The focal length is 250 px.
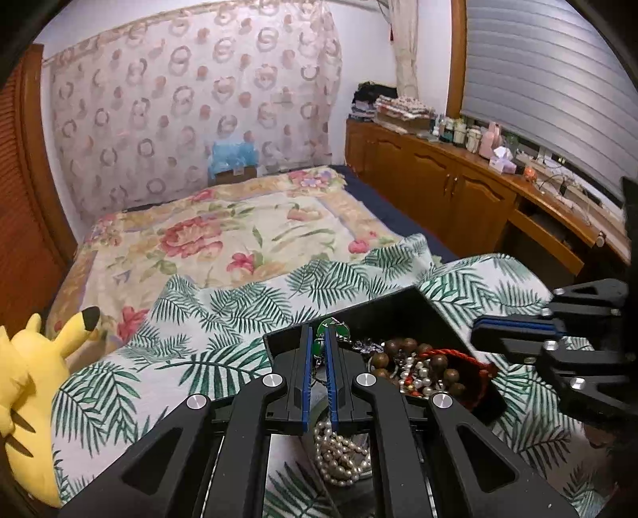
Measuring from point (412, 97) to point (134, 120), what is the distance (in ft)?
6.798

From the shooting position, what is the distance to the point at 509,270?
0.964 feet

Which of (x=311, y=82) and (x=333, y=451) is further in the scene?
(x=311, y=82)

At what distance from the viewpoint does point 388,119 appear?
1.437m

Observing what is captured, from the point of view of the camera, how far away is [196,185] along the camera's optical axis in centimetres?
164.2

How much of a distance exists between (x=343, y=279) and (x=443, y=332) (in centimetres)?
41.8

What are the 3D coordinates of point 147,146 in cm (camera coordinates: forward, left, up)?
(126.4, 122.5, 89.2)

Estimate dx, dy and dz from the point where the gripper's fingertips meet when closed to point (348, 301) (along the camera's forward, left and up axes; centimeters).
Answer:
(41.5, -6.5, -3.2)

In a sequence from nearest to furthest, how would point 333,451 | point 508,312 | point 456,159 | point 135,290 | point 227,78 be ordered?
1. point 333,451
2. point 508,312
3. point 135,290
4. point 456,159
5. point 227,78

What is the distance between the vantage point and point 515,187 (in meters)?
0.810

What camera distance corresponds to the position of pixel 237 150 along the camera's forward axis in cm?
159.6

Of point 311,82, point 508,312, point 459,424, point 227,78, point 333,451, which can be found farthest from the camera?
point 311,82

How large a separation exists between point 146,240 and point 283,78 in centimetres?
149.6

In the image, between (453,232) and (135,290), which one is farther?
(453,232)

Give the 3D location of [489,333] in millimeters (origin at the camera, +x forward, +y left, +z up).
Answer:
(106, -92, -34)

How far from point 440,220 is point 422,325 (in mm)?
1347

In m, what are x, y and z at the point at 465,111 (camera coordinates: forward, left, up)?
(1.259, -1.059, 1.155)

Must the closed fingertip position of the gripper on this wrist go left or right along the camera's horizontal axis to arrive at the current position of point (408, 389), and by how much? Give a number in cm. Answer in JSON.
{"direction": "right", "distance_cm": 6.5}

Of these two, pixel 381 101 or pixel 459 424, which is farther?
pixel 381 101

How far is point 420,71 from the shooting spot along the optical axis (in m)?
1.342

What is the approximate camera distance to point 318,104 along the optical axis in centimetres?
161.6

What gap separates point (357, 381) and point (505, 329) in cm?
9.0

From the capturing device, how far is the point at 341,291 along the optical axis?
56.5cm

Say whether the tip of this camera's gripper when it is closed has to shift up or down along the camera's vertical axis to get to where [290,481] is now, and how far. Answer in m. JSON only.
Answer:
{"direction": "down", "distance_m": 0.112}

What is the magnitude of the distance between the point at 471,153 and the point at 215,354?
5.328ft

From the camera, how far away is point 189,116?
1.300 meters

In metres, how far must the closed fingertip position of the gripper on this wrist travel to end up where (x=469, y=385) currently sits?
0.122
